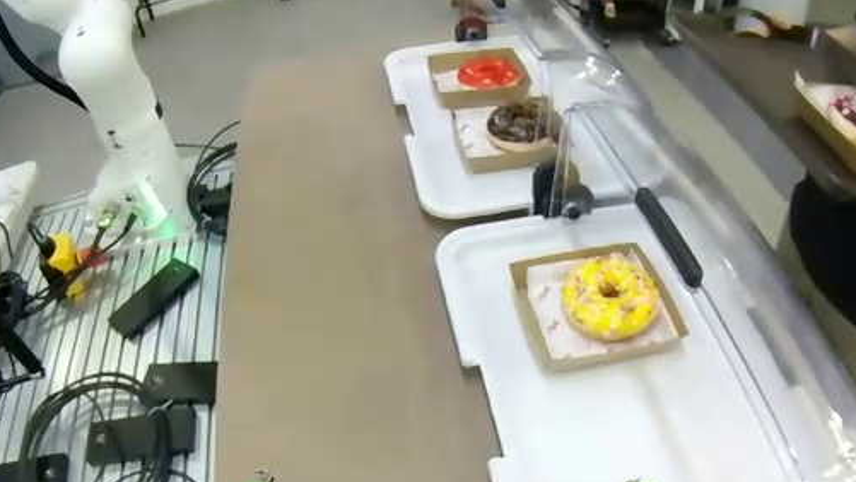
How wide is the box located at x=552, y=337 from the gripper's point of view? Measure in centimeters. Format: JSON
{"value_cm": 15}
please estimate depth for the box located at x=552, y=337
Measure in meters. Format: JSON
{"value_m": 0.59}
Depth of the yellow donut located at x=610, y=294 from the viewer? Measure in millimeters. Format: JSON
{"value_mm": 597}
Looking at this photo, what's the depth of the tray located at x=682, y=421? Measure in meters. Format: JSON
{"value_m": 0.51}
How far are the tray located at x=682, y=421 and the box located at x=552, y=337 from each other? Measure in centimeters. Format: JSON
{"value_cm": 15}
